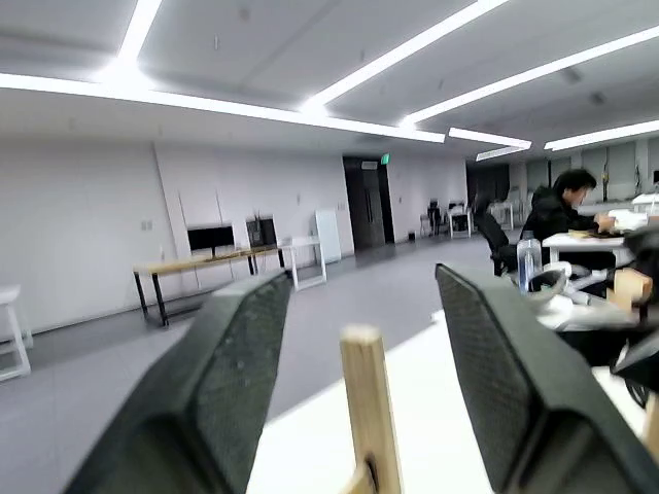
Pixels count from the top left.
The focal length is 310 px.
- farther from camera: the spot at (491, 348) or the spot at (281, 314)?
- My answer is the spot at (281, 314).
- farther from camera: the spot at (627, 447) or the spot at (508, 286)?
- My answer is the spot at (508, 286).
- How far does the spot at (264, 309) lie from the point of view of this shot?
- About 77mm.
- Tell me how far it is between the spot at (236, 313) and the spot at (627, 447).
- Estimated: 68mm.
